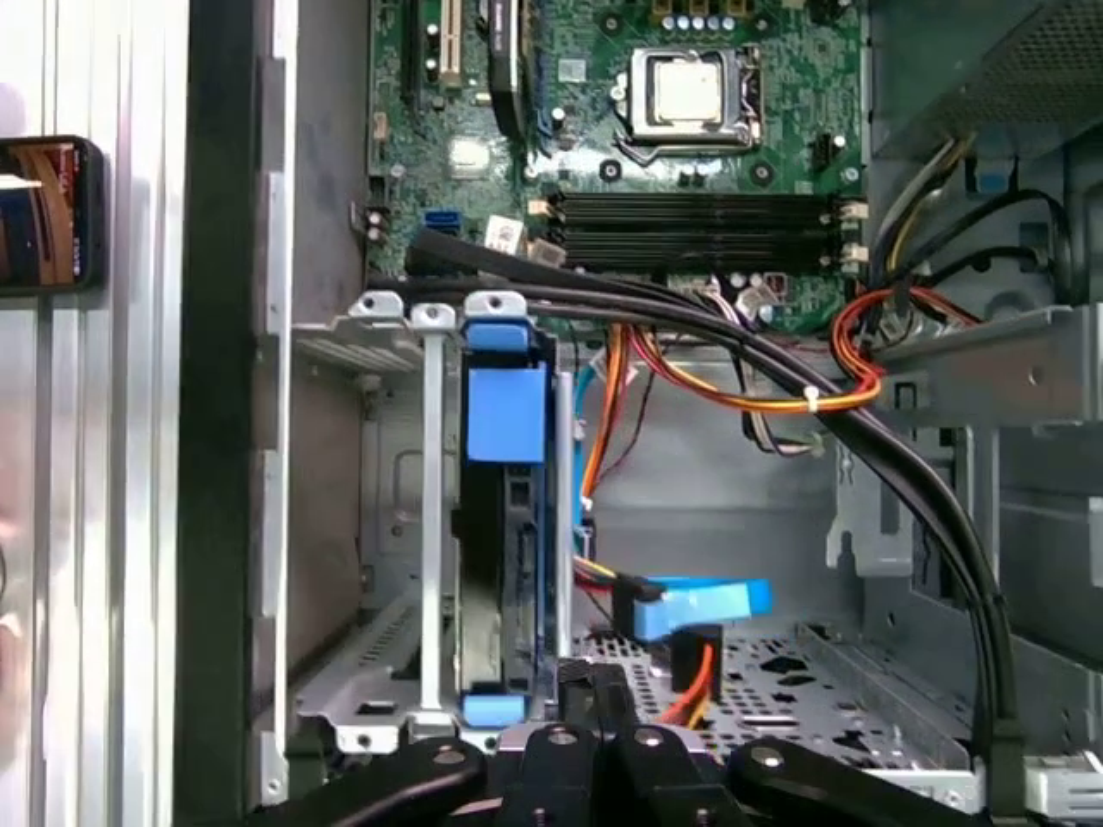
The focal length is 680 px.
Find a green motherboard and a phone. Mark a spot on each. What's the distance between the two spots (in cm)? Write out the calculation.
Green motherboard: at (438, 150), depth ≈ 33.6 cm
Phone: at (52, 176), depth ≈ 34.0 cm
Difference in the image plane ≈ 19.6 cm
Depth difference = 34.0 - 33.6 = 0.4 cm
Straight-line distance = sqrt(difference in the image plane^2 + depth difference^2) = sqrt(19.6^2 + 0.4^2) = 19.6 cm
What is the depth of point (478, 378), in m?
0.192
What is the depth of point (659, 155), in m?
0.334
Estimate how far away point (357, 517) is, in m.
0.335
